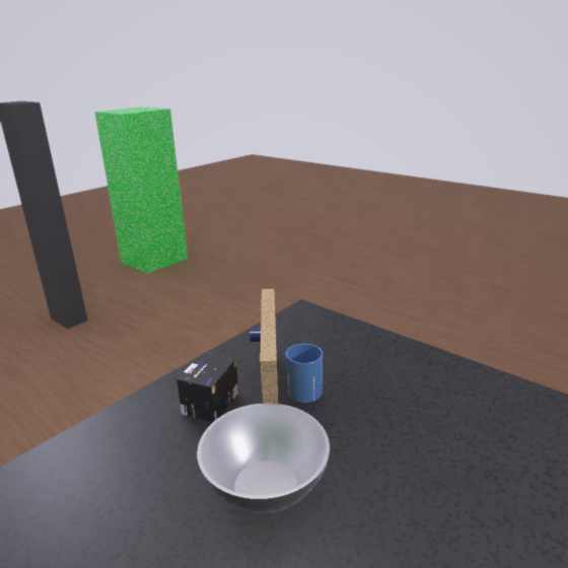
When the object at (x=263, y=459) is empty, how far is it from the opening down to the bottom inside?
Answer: 63 millimetres
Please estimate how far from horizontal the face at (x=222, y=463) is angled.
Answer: 54 degrees
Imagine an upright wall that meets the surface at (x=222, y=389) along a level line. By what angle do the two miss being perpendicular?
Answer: 90 degrees
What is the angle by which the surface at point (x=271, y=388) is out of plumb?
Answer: 0 degrees
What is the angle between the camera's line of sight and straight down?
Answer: 65 degrees
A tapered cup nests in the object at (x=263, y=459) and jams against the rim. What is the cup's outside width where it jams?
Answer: 149 millimetres
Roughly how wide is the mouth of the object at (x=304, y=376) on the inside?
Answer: 54 millimetres
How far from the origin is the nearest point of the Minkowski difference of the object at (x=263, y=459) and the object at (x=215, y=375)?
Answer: 66 millimetres
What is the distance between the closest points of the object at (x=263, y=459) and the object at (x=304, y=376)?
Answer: 93 millimetres
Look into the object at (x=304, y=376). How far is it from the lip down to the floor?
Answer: 66 millimetres
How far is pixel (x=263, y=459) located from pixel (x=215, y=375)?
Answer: 143 millimetres
